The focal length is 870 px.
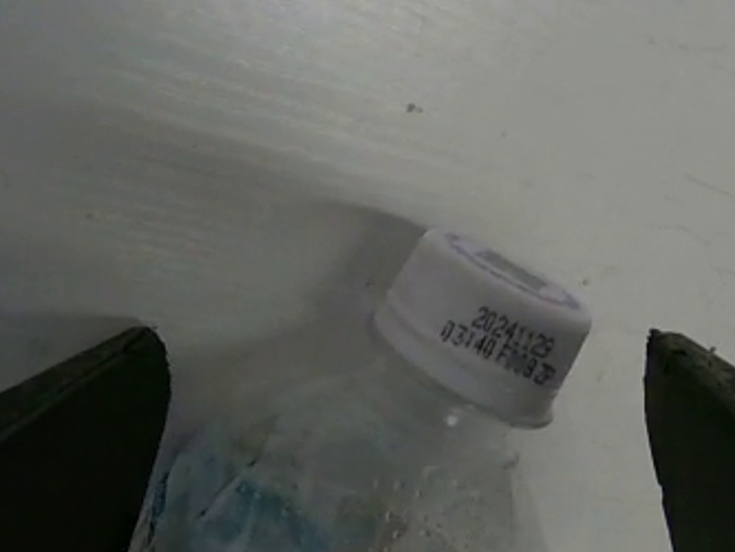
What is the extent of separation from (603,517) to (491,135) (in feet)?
0.334

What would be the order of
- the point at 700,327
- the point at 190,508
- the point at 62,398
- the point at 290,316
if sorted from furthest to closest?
the point at 700,327 → the point at 290,316 → the point at 190,508 → the point at 62,398

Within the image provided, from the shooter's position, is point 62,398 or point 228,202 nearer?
point 62,398

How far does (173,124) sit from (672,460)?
9.4cm

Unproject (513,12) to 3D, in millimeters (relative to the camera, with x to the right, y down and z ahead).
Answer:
(26, -47, 151)

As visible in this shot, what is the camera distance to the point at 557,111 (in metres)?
0.161

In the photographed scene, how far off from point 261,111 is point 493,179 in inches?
1.80

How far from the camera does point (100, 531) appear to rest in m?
0.124

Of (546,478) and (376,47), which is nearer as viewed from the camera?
(376,47)

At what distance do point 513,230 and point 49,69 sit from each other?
0.087m

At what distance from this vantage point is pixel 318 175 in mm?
152

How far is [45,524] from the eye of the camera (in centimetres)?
10.7

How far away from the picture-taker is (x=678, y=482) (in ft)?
0.412

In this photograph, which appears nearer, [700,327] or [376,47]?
[376,47]

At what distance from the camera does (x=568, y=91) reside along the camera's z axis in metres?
0.160

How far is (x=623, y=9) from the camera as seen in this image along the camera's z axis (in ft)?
0.516

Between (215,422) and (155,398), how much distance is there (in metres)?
0.017

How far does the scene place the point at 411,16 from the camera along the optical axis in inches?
5.75

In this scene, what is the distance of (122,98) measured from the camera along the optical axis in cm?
13.8

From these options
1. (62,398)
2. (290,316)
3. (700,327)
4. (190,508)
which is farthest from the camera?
(700,327)

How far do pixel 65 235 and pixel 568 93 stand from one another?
92 millimetres

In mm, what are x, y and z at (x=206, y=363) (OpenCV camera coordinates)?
(-29, 16, 159)

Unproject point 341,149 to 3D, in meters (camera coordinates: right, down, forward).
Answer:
(-0.004, -0.022, 0.151)
